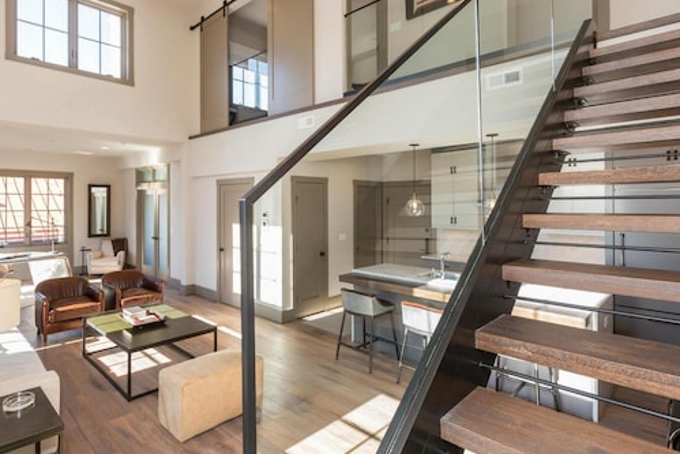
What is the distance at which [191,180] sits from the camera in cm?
714

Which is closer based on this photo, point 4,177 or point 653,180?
point 653,180

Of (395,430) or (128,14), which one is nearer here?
(395,430)

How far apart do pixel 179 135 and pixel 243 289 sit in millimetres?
6557

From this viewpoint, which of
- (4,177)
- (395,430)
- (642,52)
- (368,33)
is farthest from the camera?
(4,177)

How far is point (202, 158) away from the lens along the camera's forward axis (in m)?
6.79

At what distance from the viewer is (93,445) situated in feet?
9.11

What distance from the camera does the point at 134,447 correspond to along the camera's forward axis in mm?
2777

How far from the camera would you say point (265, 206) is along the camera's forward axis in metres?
1.22

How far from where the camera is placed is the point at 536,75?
2718mm

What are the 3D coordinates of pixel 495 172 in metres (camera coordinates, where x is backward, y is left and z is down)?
(-2.10, -0.79, -0.29)

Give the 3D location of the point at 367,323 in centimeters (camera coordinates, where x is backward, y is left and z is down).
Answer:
(-349, -22, 82)

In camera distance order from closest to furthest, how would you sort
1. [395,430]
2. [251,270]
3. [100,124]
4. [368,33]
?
[251,270] < [395,430] < [368,33] < [100,124]

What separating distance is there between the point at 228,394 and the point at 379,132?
2.34 meters

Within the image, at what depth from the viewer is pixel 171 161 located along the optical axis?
7493 mm

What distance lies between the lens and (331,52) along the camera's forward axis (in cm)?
503

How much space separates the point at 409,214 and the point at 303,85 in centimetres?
312

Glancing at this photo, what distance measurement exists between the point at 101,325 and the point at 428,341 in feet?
12.0

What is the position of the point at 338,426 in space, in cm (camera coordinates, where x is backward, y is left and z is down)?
(-129, 1, 62)

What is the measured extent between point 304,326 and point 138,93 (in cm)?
622

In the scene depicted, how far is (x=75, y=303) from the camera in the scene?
15.8 ft

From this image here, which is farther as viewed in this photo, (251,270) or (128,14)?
(128,14)

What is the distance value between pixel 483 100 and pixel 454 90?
16.0 inches
